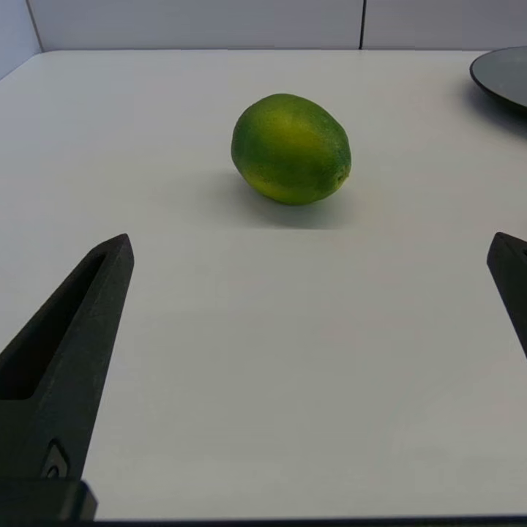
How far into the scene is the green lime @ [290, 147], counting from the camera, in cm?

28.2 cm

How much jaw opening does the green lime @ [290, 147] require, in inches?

3.0 in

